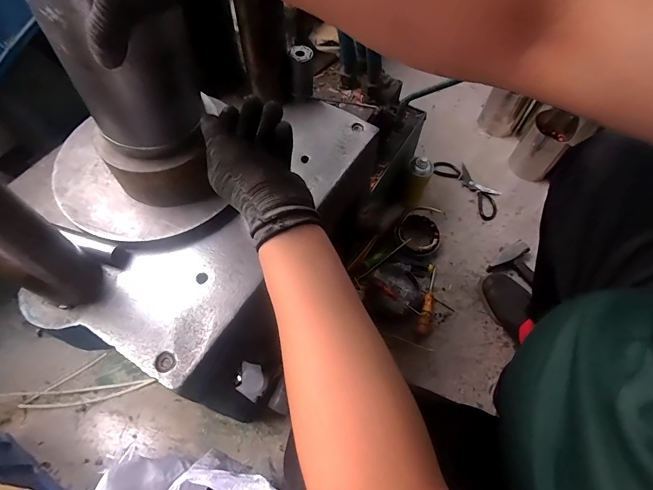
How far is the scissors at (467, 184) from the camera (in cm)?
108.8
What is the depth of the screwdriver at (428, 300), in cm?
89.8
